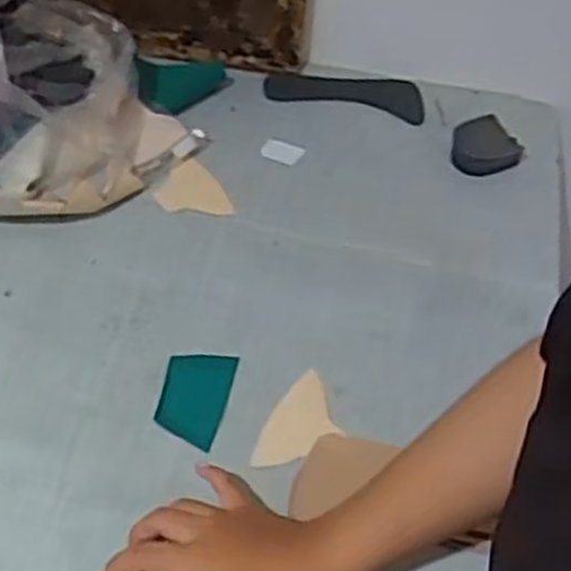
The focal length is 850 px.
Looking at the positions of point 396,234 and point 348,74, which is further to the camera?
point 348,74

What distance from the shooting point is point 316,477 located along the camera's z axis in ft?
2.098

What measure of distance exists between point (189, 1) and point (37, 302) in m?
0.329

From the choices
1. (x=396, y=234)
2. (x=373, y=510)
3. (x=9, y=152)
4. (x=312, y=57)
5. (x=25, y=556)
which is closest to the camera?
(x=373, y=510)

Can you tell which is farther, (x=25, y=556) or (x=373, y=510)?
(x=25, y=556)

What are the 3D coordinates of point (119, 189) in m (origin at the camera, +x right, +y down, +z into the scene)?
(-0.149, -0.087, 0.752)

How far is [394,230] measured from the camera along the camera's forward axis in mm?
767

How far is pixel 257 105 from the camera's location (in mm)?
839

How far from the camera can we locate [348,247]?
2.475 ft

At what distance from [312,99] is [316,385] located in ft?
1.030

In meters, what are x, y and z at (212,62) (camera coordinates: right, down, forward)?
(-0.076, -0.228, 0.861)

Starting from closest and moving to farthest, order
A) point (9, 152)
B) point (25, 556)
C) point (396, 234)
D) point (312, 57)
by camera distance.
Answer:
point (25, 556), point (9, 152), point (396, 234), point (312, 57)

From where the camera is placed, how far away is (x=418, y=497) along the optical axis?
20.20 inches

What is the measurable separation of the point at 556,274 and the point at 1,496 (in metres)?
0.481

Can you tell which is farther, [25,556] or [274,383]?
[274,383]

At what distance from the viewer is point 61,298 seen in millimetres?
710

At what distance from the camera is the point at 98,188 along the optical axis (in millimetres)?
734

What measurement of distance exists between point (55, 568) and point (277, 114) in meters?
0.465

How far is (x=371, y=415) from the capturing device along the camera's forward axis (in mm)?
659

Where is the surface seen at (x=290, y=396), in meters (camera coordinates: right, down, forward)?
(0.003, 0.085, 0.662)

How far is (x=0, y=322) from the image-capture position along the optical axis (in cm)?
69.6

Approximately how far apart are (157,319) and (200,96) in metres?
0.263

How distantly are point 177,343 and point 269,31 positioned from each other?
1.077 feet
